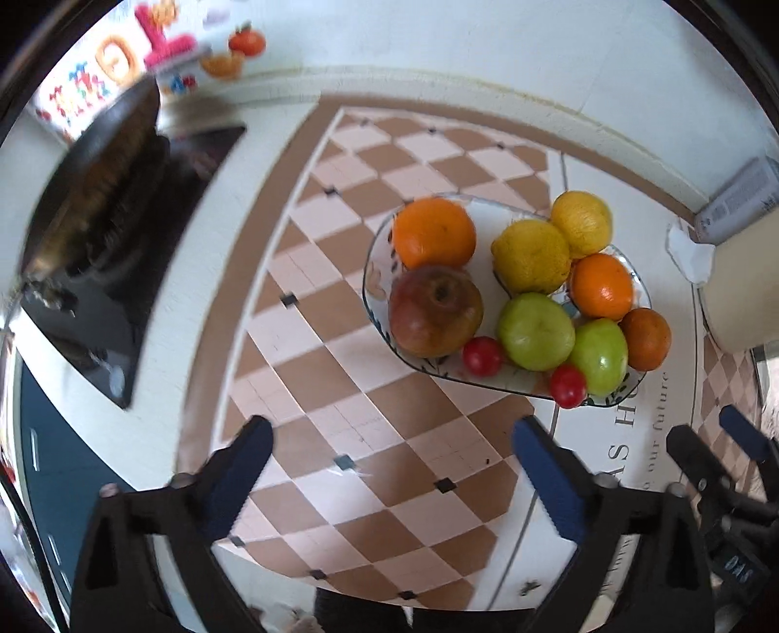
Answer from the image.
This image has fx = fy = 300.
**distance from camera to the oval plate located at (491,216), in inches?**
Estimated at 9.6 in.

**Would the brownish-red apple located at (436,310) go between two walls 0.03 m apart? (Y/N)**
N

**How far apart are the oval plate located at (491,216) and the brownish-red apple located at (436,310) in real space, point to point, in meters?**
roughly 0.128 m

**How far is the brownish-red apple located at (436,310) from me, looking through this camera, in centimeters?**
Close to 17.9 cm.

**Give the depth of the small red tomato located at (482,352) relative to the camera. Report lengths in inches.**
Approximately 7.9 in.

